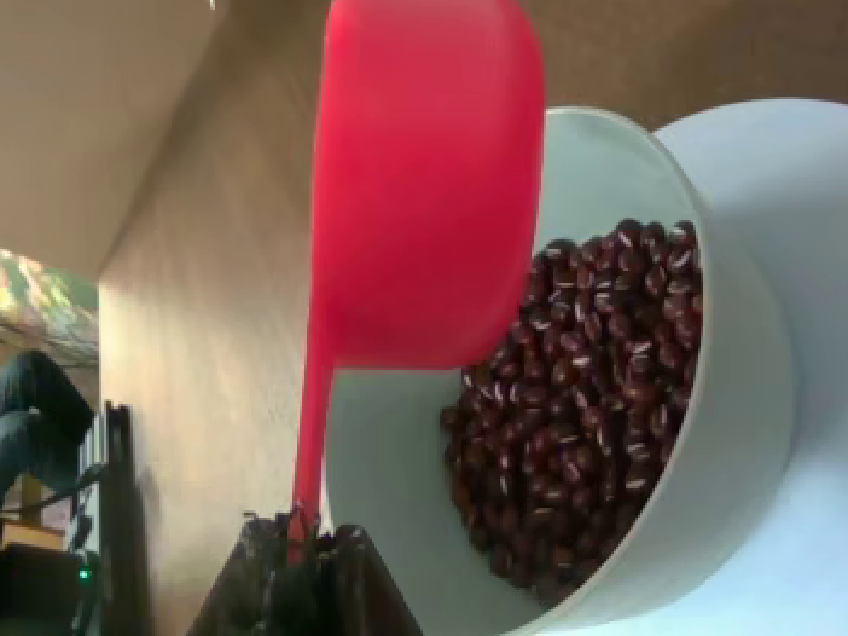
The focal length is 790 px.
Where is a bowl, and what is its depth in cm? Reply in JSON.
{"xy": [612, 180], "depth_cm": 19.1}
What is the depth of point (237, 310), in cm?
55.5
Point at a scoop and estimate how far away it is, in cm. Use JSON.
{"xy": [431, 68], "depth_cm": 10.1}
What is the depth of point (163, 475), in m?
0.578
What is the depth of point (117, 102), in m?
0.947
